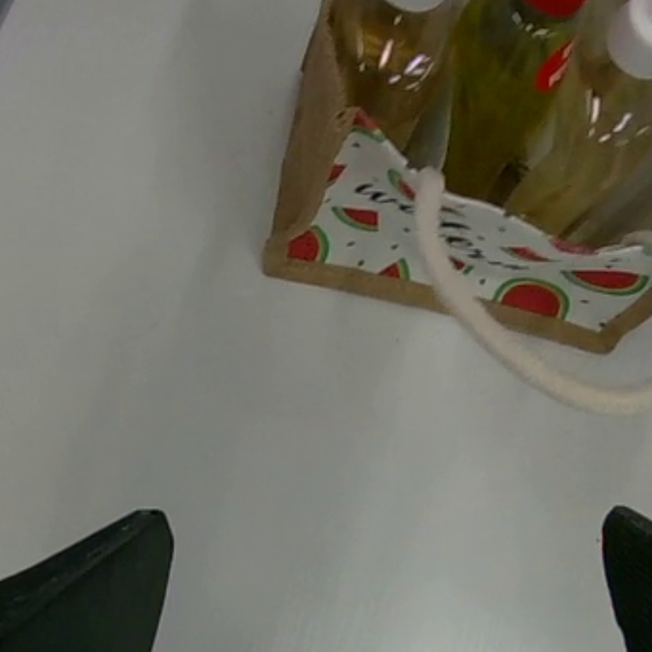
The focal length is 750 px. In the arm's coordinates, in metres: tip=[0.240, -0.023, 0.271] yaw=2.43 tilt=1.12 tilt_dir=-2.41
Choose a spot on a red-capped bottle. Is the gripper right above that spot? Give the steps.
Red-capped bottle: pixel (511, 48)
Where the gripper would land: (260, 579)
Offset right in the picture ≈ 0.077 m
Offset up in the picture ≈ 0.203 m
Picture right, in the arm's axes = (cos(yaw), sin(yaw)) = (cos(2.43), sin(2.43)) = (-0.757, 0.653)
Picture up, in the arm's axes = (-sin(yaw), cos(yaw)) = (-0.653, -0.757)
Move = offset right · picture right + offset up · picture up = 0.077 · (-0.757, 0.653) + 0.203 · (-0.653, -0.757) = (-0.191, -0.103) m
New position = tip + move = (0.240, -0.023) + (-0.191, -0.103) = (0.049, -0.126) m
Distance to move = √((-0.191)² + (-0.103)²) = 0.217 m
Lined up (within 0.02 m)? 0.217 ≥ 0.02, so no
